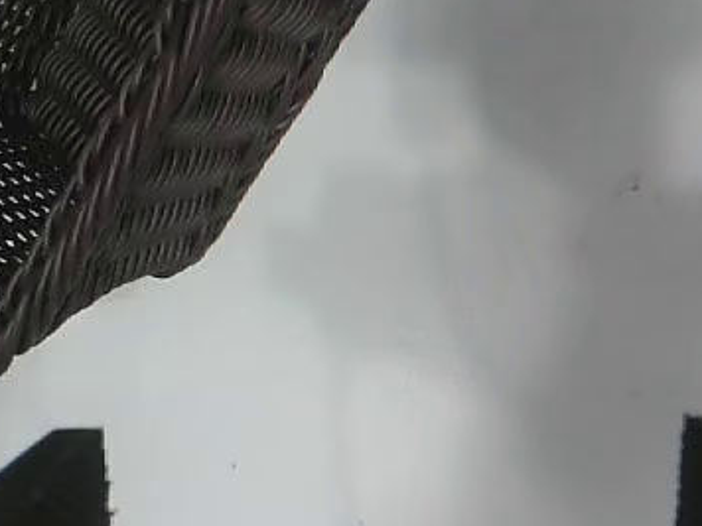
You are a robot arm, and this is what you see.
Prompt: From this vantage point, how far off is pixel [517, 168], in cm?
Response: 28.7cm

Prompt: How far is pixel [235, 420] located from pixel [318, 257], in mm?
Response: 63mm

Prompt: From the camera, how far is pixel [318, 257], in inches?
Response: 12.7in

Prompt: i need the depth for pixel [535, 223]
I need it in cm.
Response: 28.4cm

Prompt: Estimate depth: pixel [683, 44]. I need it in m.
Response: 0.263m

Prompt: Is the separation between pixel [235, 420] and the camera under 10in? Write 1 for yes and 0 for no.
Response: 0

